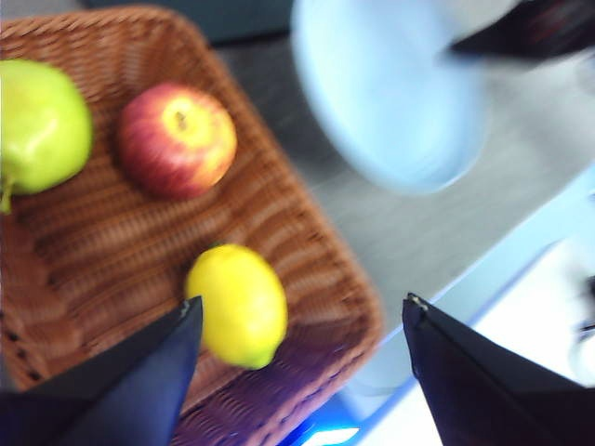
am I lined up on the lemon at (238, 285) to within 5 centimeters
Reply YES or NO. NO
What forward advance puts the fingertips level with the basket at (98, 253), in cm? 13.7
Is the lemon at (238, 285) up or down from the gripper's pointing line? down
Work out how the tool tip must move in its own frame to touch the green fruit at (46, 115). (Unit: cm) 13.9 to the left, 4.6 up, 12.1 forward
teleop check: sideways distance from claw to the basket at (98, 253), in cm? 13.4 to the left
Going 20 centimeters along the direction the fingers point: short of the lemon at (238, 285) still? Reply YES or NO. NO
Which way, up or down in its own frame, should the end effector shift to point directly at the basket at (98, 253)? down
